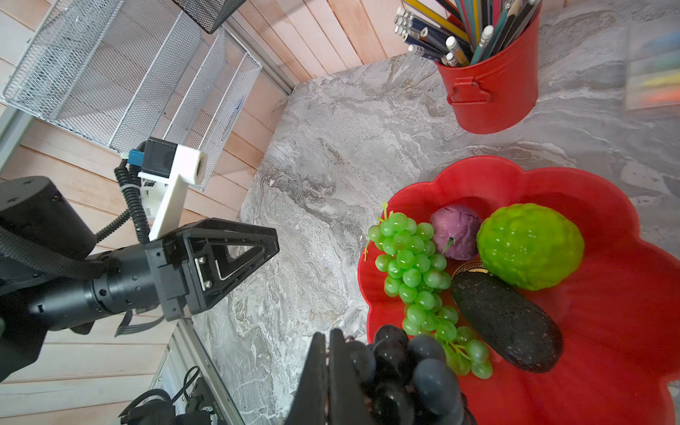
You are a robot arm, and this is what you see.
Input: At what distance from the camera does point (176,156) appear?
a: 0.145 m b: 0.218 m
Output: b: 0.218 m
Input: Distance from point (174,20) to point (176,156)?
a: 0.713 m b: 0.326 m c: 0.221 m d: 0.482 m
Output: d: 0.482 m
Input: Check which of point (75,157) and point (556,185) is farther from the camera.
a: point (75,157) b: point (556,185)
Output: a: point (75,157)
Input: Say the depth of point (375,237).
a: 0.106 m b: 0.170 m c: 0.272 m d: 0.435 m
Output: c: 0.272 m
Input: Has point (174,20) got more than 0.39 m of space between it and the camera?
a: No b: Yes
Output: b: Yes
